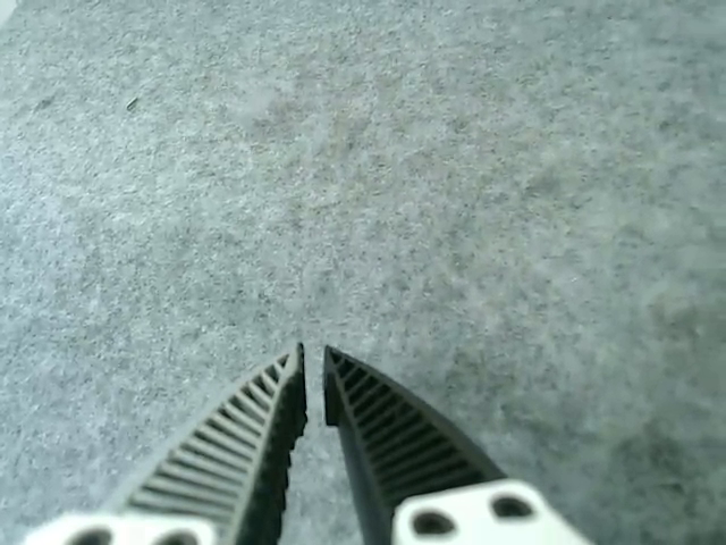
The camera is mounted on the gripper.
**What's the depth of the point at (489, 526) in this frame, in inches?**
3 inches

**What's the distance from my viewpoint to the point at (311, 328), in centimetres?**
17 centimetres

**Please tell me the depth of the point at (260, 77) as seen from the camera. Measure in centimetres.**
21 centimetres

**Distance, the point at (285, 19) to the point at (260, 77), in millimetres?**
31 millimetres

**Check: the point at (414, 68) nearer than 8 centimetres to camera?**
no

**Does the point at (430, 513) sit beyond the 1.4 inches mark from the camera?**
yes

